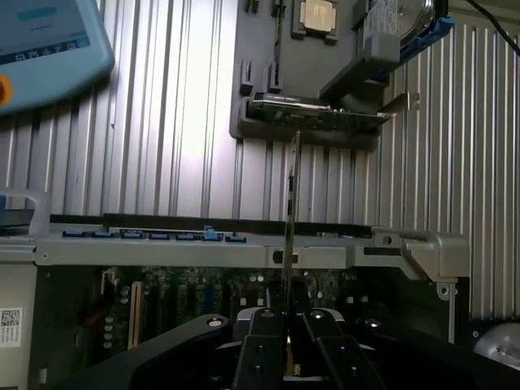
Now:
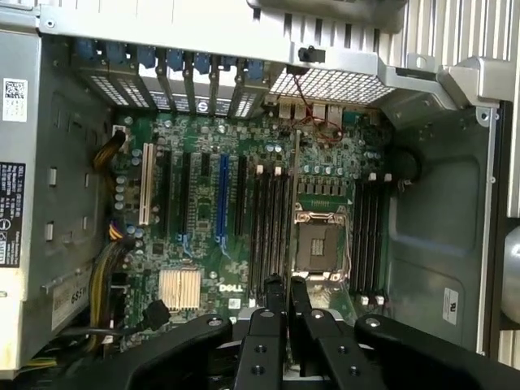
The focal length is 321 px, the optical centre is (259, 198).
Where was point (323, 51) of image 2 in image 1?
[296, 252]
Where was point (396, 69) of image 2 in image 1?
[364, 249]
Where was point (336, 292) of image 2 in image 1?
out of view
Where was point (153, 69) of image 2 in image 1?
hidden
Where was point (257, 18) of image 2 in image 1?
[240, 146]
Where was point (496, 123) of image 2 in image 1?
[455, 297]
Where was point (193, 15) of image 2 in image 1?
[180, 149]
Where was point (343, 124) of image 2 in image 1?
hidden
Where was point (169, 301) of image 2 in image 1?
out of view
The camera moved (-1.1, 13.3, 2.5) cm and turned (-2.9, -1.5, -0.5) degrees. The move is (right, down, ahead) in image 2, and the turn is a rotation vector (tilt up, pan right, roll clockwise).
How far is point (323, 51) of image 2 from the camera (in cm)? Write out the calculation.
Match in image 1: (296, 252)
Lens distortion: small
Corrected for the turn = (296, 252) rotated by (2.9, 1.5, 0.5) degrees = (304, 236)
Shift in y = 236 − 51 = 185 px
Pixels from centre = 236 − 198 = 38 px
Depth = (focal length × move down − pixels from centre × move ahead) / shift = (321 × 13.3 − 38 × 2.5) / 185 = (4269.3 − 95) / 185 = 4174.3 / 185 = 22.6 cm
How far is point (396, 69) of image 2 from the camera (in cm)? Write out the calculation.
Match in image 1: (364, 249)
Lens distortion: small
Corrected for the turn = (364, 249) rotated by (2.9, 1.5, 0.5) degrees = (372, 234)
Shift in y = 234 − 69 = 165 px
Pixels from centre = 234 − 198 = 36 px
Depth = (focal length × move down − pixels from centre × move ahead) / shift = (321 × 13.3 − 36 × 2.5) / 165 = (4269.3 − 90) / 165 = 4179.3 / 165 = 25.3 cm
